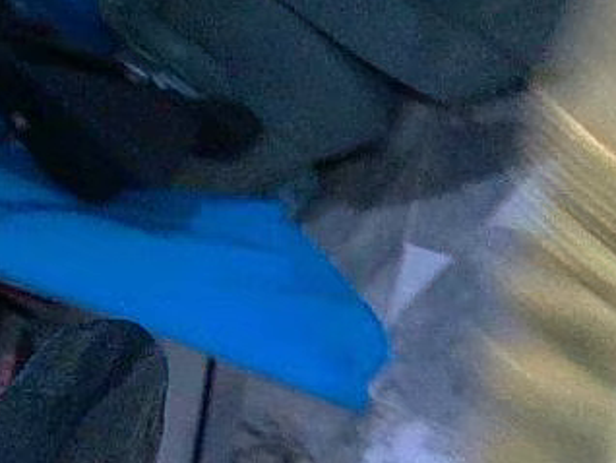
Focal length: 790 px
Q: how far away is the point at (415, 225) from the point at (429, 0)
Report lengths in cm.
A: 34.4cm
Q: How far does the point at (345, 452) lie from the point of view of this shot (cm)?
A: 111.5cm
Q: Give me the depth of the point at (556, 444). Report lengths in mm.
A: 105mm
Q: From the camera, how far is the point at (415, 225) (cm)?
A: 120.6cm
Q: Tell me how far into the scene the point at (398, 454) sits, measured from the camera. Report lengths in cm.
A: 105.5cm
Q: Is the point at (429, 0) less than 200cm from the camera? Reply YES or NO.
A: YES
